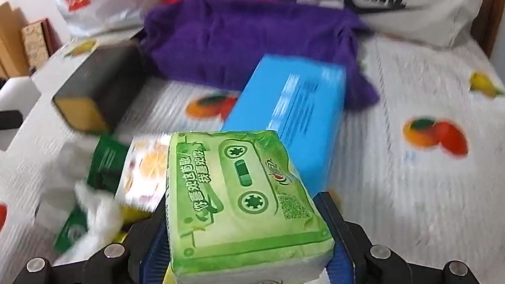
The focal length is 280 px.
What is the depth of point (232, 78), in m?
0.329
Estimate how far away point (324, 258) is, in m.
0.081
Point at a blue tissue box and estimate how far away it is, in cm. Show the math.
Location: (293, 96)
Endpoints: (232, 111), (336, 133)
Size in the image = √((336 - 232)² + (133 - 111)²) = 106 px
True size ≈ 8.6 cm
Distance from the camera = focal length × true size / size in the image = 280 × 8.6 / 106 = 22.7 cm
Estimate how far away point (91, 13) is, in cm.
47.6
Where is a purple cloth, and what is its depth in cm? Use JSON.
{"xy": [210, 41], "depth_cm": 42.9}
